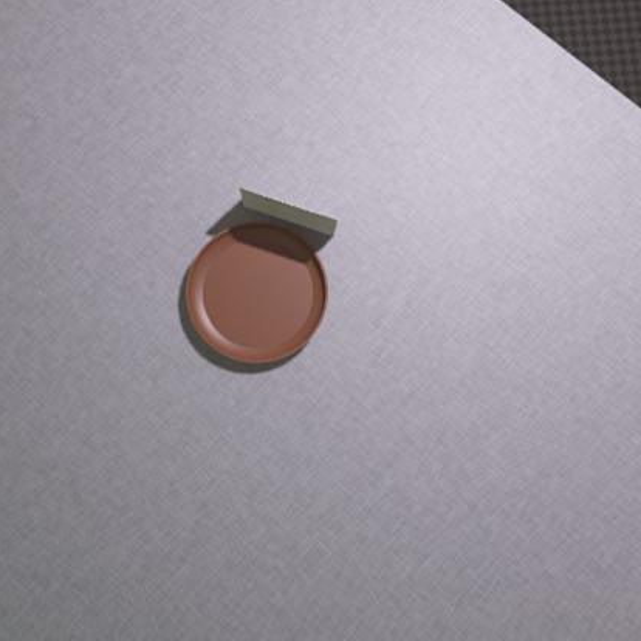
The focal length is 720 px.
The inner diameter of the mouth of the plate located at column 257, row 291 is 5.5 in.
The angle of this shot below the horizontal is 83°.
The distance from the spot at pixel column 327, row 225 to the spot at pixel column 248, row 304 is 4.5 in.
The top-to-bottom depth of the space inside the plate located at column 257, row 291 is 0.5 in.
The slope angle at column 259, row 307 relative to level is 0°.
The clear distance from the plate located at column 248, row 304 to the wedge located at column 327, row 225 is 0.4 in.
